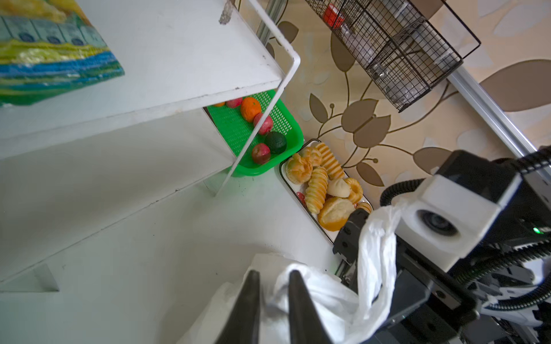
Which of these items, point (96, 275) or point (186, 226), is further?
point (186, 226)

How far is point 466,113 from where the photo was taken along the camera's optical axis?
46.9 cm

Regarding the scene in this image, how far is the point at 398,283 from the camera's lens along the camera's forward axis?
14.1cm

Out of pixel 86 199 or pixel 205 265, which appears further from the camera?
pixel 205 265

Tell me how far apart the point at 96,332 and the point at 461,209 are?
1.510 feet

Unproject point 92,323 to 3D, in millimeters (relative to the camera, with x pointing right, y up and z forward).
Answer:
(-276, -214, 290)

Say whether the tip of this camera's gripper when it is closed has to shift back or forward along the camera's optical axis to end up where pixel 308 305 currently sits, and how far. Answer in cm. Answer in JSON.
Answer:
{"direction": "back", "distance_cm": 2.6}

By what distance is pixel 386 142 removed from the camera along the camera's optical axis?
24.05 inches

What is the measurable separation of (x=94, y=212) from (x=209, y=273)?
0.779 feet

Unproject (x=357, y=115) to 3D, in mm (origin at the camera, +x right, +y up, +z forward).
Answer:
(271, 176, 636)

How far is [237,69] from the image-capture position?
0.178m

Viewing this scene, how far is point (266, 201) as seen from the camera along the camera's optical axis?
0.525m

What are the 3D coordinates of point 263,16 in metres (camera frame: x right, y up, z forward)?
(-0.011, 0.147, 0.194)

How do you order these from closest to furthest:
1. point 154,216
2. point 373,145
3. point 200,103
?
1. point 200,103
2. point 154,216
3. point 373,145

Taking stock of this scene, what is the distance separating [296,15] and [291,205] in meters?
0.580

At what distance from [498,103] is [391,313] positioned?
0.559 m

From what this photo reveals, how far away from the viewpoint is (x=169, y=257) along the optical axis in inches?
14.54

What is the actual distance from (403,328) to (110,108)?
258 mm

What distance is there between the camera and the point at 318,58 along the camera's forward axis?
2.109ft

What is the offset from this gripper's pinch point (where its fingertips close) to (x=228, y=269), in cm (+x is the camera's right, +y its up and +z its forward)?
(-10.0, -14.4, 31.5)

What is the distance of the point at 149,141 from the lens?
0.284 meters

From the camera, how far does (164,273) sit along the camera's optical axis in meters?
0.356

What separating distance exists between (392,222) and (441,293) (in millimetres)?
82

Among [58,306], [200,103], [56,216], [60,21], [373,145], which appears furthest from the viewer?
[373,145]

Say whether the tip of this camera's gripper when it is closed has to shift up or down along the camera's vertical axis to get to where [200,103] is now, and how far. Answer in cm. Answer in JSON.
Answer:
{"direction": "up", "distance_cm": 10.0}

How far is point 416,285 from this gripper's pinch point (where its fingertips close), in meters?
0.116

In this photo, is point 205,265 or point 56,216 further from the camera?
point 205,265
